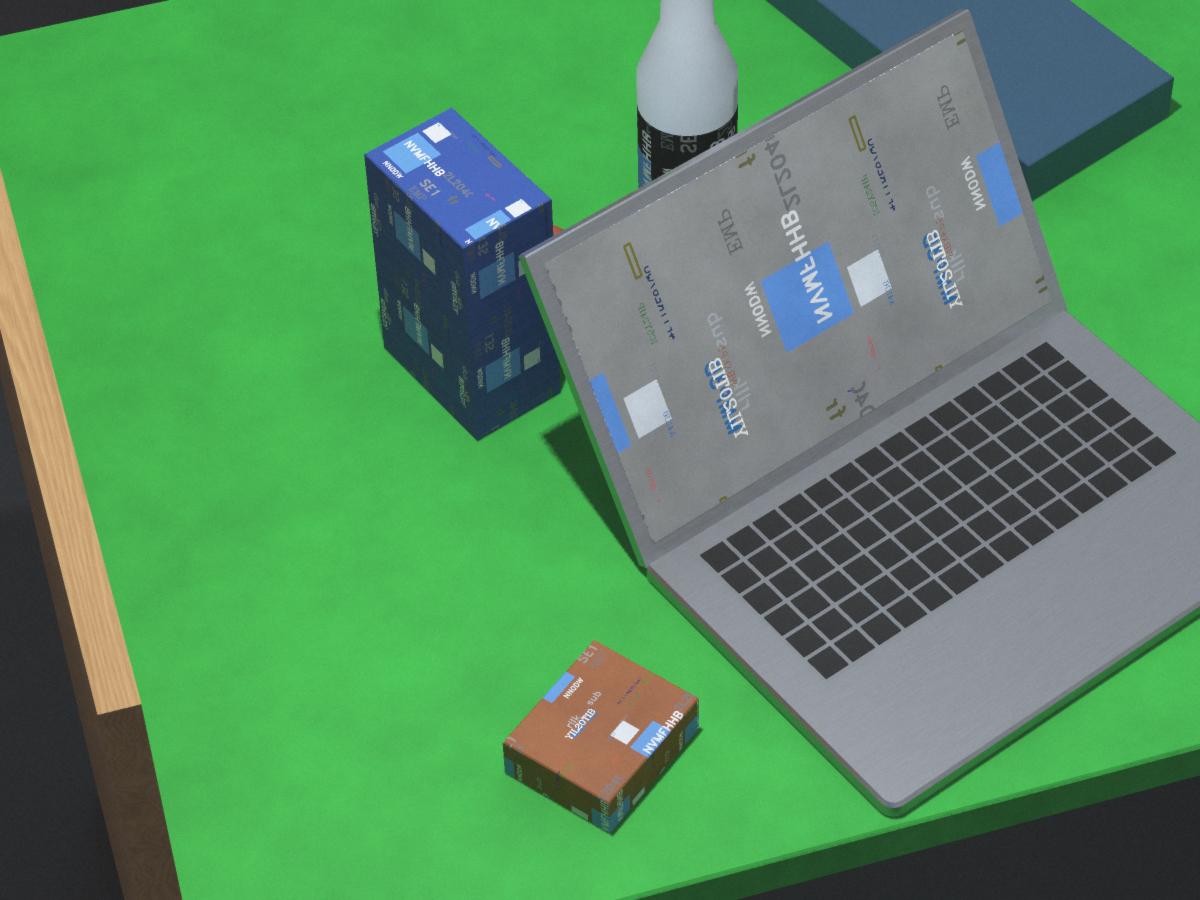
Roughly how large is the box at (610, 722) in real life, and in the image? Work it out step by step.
Real size ≈ 8.9 cm
Opposite edges: (548, 797), (653, 673)
Size in the image = √((653 - 548)² + (797 - 673)²) = 162 px
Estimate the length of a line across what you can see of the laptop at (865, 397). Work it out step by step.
Real size ≈ 36.5 cm
Opposite edges: (723, 142), (1044, 717)
Size in the image = √((1044 - 723)² + (717 - 142)²) = 659 px
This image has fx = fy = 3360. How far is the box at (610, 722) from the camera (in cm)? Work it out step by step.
Depth = focal length × real size / size in the image = 3360 × 8.9 / 162 = 184.6 cm
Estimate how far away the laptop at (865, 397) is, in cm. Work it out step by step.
Depth = focal length × real size / size in the image = 3360 × 36.5 / 659 = 186.1 cm
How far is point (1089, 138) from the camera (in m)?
2.091
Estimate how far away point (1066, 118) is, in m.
2.090
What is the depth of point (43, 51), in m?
2.203
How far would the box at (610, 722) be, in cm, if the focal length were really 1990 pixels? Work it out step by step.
Depth = focal length × real size / size in the image = 1990 × 8.9 / 162 = 109.3 cm
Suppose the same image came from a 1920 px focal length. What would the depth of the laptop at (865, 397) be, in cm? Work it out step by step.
Depth = focal length × real size / size in the image = 1920 × 36.5 / 659 = 106.3 cm
